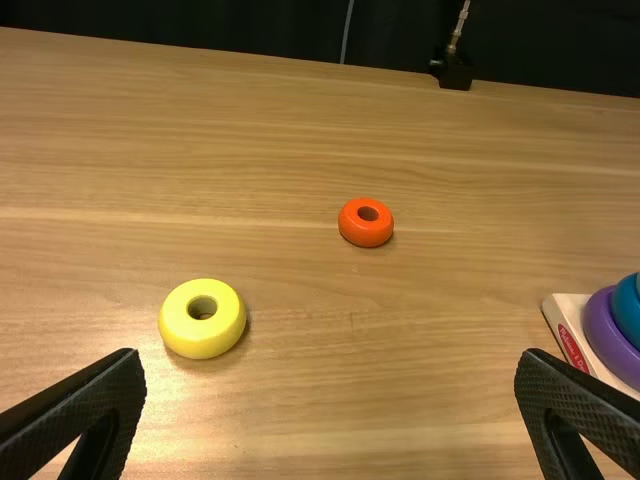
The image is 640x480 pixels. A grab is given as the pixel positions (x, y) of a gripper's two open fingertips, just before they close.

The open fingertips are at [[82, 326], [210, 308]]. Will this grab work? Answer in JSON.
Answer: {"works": false, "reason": "finger_hits_object"}

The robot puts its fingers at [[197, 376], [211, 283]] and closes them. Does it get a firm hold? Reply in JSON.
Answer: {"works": true}

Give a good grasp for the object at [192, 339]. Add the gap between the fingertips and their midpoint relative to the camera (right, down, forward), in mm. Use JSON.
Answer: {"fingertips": [[140, 337], [263, 315]], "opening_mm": 70, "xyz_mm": [-70, 52, 230]}

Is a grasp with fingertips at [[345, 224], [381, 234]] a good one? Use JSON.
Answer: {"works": false, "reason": "too_narrow"}

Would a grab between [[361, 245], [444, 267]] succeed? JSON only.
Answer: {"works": false, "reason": "finger_hits_object"}

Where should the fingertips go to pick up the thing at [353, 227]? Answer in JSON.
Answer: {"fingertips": [[324, 218], [403, 240]]}

